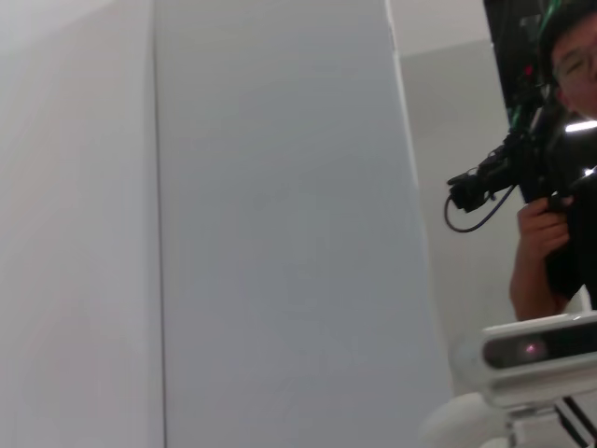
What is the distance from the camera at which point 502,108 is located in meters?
1.46

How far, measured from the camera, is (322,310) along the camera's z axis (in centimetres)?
73.5

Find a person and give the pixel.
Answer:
[539,250]

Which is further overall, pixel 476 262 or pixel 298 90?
pixel 476 262

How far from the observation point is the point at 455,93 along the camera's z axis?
1.49m

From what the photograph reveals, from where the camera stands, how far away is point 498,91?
1.47 metres

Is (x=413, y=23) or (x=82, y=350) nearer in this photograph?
(x=82, y=350)

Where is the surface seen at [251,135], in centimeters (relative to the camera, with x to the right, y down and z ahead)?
(-5.8, -12.8, 80.1)

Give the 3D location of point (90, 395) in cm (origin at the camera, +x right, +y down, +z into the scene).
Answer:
(-22.1, 18.6, 63.1)

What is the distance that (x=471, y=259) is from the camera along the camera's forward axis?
1.37 m

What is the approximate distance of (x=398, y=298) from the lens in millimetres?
718

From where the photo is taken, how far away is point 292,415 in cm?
72.0

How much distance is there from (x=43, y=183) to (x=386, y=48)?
470mm

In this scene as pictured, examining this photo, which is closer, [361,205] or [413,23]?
[361,205]

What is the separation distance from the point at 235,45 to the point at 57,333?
46.8cm

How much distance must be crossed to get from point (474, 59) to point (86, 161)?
45.16 inches

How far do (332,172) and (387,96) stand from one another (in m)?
0.13

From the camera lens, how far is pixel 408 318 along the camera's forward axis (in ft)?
2.33
